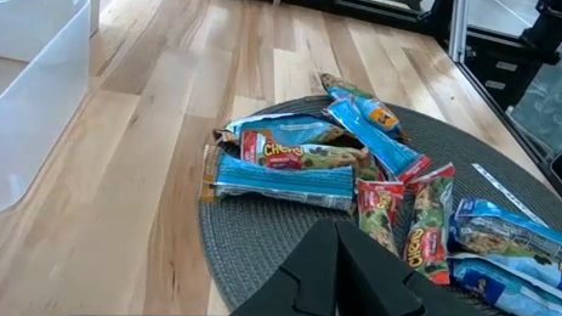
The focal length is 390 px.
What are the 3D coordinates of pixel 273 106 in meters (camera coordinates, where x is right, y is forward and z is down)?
(-0.007, 0.422, -0.054)

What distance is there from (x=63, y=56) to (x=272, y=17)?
39.8 centimetres

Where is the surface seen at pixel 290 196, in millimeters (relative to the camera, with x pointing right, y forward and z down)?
(8, 297, 29)

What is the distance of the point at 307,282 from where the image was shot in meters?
0.067

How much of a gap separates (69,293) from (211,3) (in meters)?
0.520

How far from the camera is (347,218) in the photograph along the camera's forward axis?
30.5 centimetres

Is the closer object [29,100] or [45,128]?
[29,100]

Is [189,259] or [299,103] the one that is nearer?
[189,259]

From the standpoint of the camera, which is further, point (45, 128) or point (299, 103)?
point (299, 103)

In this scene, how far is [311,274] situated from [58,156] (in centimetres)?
29.1

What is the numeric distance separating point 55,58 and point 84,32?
0.219 ft

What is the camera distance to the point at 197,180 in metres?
0.314

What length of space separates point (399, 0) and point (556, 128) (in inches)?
81.73

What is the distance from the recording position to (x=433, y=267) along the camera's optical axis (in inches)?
9.97

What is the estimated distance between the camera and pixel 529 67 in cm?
80.2

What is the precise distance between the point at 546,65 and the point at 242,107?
75.4 centimetres

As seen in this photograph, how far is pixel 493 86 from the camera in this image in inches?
32.40

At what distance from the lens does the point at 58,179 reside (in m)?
0.286

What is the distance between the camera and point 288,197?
29.7 centimetres

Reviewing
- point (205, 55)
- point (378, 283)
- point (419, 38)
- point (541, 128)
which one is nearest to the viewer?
point (378, 283)

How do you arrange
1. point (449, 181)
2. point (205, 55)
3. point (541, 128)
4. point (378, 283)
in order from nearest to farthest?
point (378, 283) < point (449, 181) < point (205, 55) < point (541, 128)

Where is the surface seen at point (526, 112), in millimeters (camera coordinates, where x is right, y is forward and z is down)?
(1594, 2457, -296)

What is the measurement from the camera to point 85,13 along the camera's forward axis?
13.22 inches
